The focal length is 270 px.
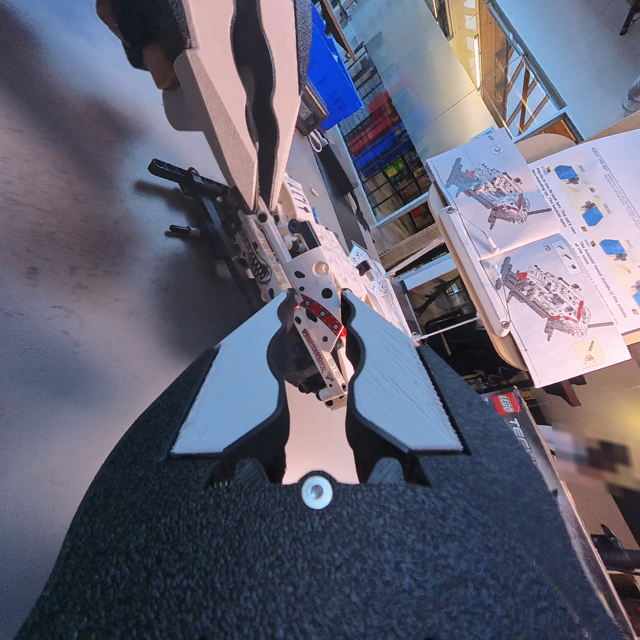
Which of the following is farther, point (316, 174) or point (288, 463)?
point (316, 174)

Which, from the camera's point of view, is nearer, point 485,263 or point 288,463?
point 288,463

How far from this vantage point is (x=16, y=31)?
5.98 inches

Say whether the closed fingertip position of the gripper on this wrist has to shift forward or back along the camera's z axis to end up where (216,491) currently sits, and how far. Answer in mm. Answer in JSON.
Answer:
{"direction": "back", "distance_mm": 101}

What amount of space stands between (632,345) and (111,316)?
5.01 meters

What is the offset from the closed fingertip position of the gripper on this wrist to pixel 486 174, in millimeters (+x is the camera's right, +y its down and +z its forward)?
(260, -213, 267)

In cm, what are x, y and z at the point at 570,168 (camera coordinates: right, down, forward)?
(38.5, -23.2, 41.3)

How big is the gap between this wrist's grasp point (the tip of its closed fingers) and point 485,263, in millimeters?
363

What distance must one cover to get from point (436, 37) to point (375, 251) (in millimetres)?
5300

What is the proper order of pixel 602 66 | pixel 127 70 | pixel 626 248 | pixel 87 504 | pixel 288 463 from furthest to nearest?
pixel 602 66 > pixel 626 248 > pixel 127 70 > pixel 288 463 > pixel 87 504

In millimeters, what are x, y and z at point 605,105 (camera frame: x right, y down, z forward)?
(2988, -2246, 2807)

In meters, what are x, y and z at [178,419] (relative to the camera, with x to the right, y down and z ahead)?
(-0.037, 0.026, 0.070)

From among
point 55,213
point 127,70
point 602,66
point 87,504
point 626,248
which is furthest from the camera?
point 602,66

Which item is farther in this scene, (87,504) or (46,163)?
(46,163)

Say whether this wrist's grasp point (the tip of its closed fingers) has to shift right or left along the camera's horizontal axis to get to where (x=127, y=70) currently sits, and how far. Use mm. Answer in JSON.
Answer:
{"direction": "left", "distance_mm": 150}

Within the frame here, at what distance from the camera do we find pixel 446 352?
2.28m

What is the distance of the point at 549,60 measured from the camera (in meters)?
3.08

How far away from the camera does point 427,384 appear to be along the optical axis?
0.08m

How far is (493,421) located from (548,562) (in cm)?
2.8

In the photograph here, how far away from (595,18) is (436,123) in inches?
65.41

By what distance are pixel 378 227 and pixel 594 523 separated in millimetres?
3766

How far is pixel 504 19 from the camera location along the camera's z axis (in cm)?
334.7

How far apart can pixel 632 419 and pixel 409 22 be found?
6096mm

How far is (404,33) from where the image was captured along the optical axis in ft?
13.49

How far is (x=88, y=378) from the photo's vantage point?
0.12 meters

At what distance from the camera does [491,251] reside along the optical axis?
1.313ft

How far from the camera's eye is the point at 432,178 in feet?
1.47
